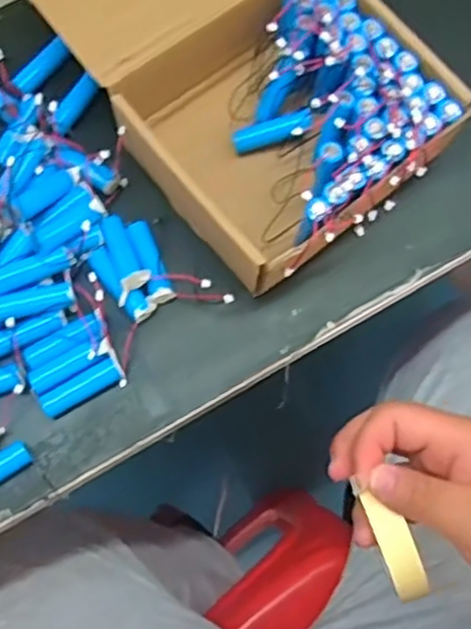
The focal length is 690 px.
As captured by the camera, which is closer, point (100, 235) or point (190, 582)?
point (100, 235)

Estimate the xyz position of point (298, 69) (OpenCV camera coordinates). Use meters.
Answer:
(0.036, -0.140, 0.412)

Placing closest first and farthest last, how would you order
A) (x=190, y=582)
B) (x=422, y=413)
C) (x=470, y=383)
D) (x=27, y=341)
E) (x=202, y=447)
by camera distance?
(x=422, y=413), (x=27, y=341), (x=470, y=383), (x=190, y=582), (x=202, y=447)

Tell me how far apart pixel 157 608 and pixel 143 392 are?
22.5cm

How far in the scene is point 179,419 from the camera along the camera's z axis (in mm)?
403

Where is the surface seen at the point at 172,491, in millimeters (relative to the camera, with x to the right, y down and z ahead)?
(-100, 277, 1055)

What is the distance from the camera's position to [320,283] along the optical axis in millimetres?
436

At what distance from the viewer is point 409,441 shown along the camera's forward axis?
355 millimetres

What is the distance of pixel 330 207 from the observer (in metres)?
0.391

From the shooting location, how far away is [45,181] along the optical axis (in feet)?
1.397

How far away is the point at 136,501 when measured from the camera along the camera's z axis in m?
1.047

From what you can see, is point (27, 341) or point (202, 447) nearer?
point (27, 341)

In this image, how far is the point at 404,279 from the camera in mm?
438

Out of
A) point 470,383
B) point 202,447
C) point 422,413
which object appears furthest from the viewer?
point 202,447

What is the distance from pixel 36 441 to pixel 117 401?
0.053 m

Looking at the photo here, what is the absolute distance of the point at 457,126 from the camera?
414 millimetres

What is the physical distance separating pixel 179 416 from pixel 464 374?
27.6 cm

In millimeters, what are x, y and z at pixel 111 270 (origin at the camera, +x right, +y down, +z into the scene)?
(-74, -25, 411)

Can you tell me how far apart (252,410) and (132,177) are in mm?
614

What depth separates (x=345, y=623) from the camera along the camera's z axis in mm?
514

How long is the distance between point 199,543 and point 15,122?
57.9 centimetres

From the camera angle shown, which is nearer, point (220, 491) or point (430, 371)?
point (430, 371)

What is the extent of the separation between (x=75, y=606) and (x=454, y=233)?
383 millimetres
